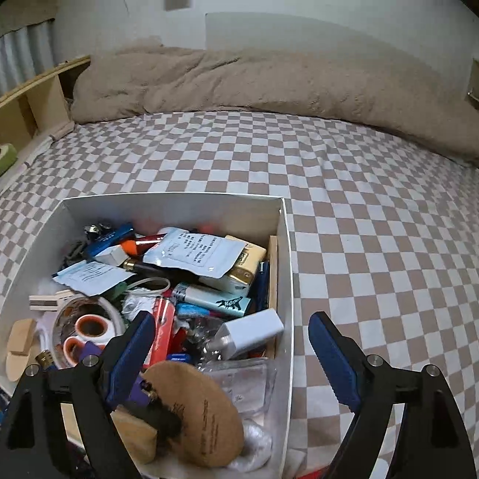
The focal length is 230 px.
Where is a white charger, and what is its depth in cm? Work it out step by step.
Pixel: (250, 331)
Edges: (234, 319), (249, 351)
Span in the image = sqrt((249 - 234)**2 + (351 - 319)**2) = 35 px
Physical span ~ 2.9 cm
Depth = focal length * physical span / span in the image = 230 * 2.9 / 35 = 19.1 cm
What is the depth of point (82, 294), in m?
0.19
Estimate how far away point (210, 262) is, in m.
0.22
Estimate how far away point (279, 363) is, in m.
0.16
